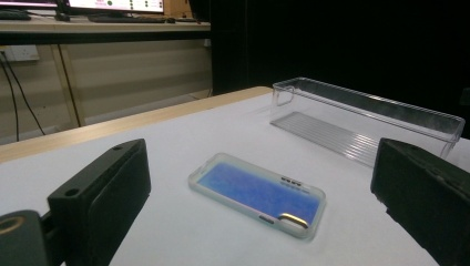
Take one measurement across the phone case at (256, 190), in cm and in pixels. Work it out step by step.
True size: about 14.9 cm
Edges: (202, 166), (320, 219)
Apparent size = sqrt((320 - 202)^2 + (219 - 166)^2) = 129 px
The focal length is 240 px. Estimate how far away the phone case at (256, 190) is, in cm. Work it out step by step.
Distance from the camera = focal length * true size / apparent size = 240 * 14.9 / 129 = 27.7 cm
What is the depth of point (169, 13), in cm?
183.7
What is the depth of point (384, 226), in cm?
24.2
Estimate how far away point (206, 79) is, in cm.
193.0
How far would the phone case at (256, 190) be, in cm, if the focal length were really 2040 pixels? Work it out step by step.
Distance from the camera = focal length * true size / apparent size = 2040 * 14.9 / 129 = 235.6 cm
